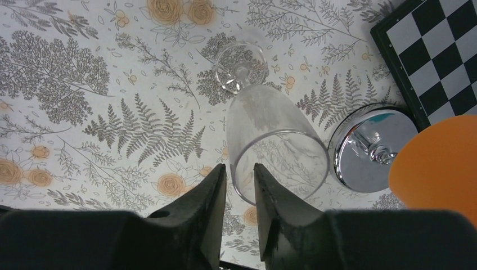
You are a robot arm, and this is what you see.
Fingertips to the checkered board seen at column 424, row 36, what's the distance? [millimetres] 320 millimetres
